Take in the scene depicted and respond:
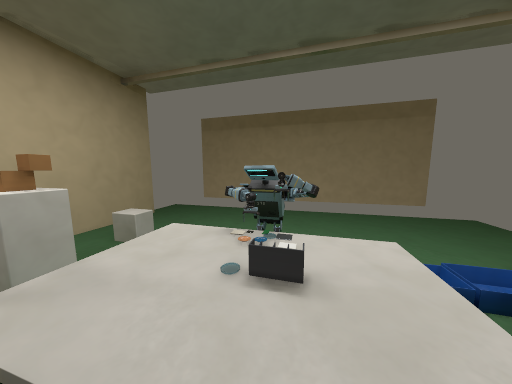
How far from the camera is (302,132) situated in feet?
24.236

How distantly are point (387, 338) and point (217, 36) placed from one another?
4.290m

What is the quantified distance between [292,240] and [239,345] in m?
0.874

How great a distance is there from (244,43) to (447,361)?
4397 millimetres

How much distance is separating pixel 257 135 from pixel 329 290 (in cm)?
766.2

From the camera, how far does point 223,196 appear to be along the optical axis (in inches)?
340.83

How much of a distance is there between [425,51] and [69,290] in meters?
6.013

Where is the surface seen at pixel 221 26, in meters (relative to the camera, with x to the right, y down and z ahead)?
(-0.566, -2.717, 2.986)

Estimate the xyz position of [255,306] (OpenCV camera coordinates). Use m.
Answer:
(-0.002, 0.440, 0.699)

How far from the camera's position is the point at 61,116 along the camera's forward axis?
11.452 feet

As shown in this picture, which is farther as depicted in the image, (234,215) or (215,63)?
(234,215)

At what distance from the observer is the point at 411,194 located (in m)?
6.645

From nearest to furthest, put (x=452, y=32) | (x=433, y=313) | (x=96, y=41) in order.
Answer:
(x=433, y=313) < (x=452, y=32) < (x=96, y=41)

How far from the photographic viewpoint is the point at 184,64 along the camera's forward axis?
405.7 centimetres

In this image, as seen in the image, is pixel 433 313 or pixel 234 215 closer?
pixel 433 313

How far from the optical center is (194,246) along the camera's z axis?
124.9 cm

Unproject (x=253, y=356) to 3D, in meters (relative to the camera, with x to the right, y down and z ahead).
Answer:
(-0.007, 0.462, 0.511)

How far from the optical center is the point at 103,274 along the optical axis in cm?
91.6

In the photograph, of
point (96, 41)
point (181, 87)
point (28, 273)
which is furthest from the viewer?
point (181, 87)

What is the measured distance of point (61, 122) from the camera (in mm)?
3493

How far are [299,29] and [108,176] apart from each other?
16.533 feet

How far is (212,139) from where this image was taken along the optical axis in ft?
27.773

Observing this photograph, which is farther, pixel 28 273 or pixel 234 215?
pixel 234 215
